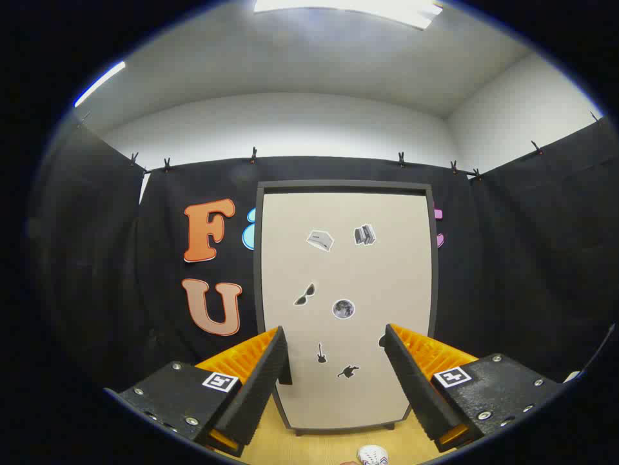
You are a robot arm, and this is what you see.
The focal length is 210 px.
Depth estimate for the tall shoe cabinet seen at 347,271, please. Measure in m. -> 0.374
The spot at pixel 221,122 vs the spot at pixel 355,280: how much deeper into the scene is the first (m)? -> 1.126
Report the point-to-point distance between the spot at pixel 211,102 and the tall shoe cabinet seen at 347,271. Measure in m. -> 2.236
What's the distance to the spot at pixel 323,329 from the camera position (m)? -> 0.353
